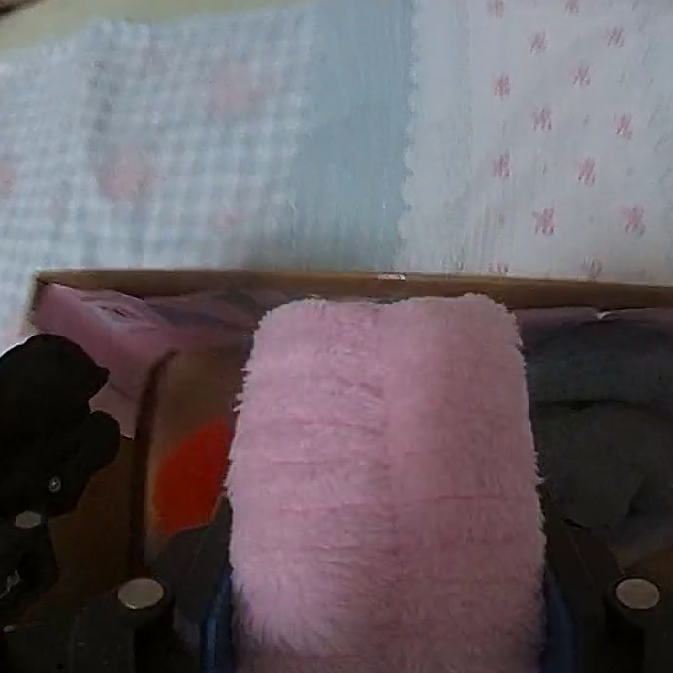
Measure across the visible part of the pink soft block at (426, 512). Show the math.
True size ≈ 4.8 cm
Edge pixels: (232, 518), (539, 510)
Apparent size = √((539 − 232)² + (518 − 510)²) = 307 px
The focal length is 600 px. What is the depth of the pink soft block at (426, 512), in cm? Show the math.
Distance from the camera = focal length × true size / apparent size = 600 × 4.8 / 307 = 9.4 cm
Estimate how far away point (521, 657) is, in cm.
7.8
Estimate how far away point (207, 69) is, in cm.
38.6
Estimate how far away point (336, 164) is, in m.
0.339
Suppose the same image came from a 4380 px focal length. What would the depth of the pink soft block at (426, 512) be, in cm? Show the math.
Distance from the camera = focal length × true size / apparent size = 4380 × 4.8 / 307 = 68.5 cm
